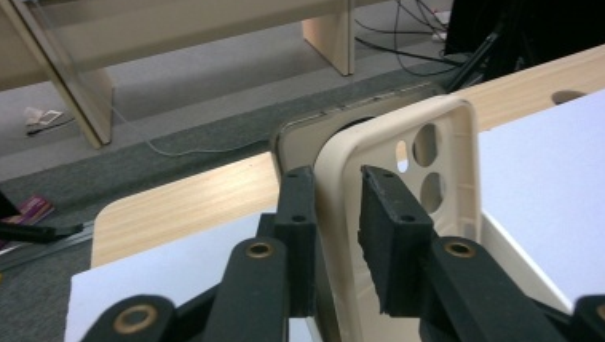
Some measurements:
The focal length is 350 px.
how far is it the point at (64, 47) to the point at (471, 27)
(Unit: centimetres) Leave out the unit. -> 158.6
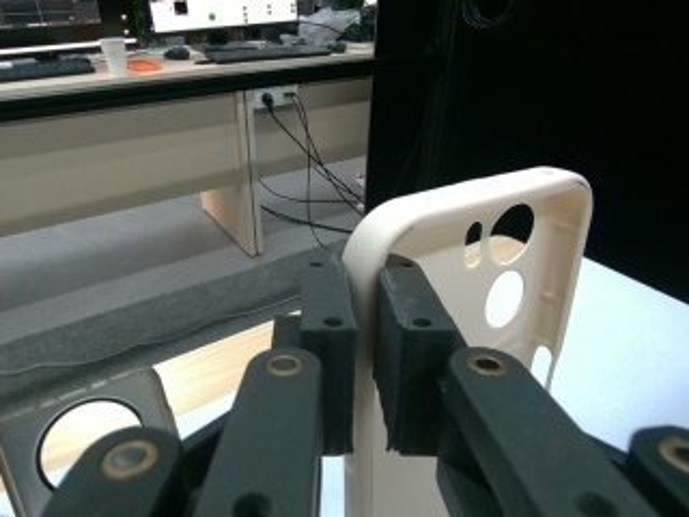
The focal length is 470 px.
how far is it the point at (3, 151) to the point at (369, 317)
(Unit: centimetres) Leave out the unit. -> 157.4
